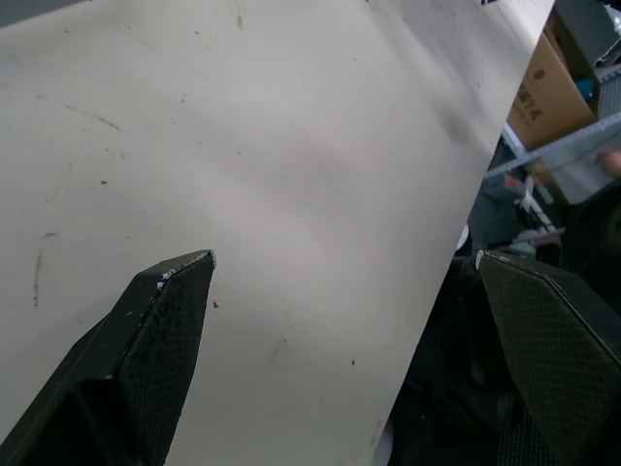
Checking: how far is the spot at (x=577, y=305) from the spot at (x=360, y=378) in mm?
Around 77mm.

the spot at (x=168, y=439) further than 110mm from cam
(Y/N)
N.

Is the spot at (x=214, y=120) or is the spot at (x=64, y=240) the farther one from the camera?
The spot at (x=214, y=120).

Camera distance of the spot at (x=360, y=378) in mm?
Around 128mm.

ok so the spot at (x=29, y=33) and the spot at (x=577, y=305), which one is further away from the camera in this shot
The spot at (x=29, y=33).

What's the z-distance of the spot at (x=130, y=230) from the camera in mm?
Around 99mm.

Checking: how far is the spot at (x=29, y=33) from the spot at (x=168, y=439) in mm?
Around 106mm.

